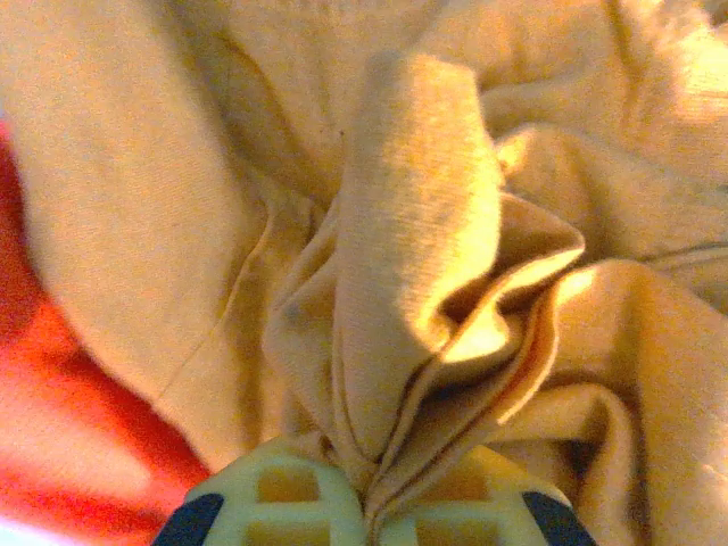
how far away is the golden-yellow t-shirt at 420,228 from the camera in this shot That's 2.5 in.
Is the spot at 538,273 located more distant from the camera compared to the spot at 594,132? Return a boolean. False
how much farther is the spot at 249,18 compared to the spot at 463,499 It's 2.1 in deeper.
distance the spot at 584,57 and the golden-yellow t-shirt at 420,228 They're about 3.3 in apart.
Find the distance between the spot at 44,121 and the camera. 4.3 in from the camera.
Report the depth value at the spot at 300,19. The camera is 4.7 in from the spot at 300,19.
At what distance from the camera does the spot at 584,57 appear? It's 4.4 in away.
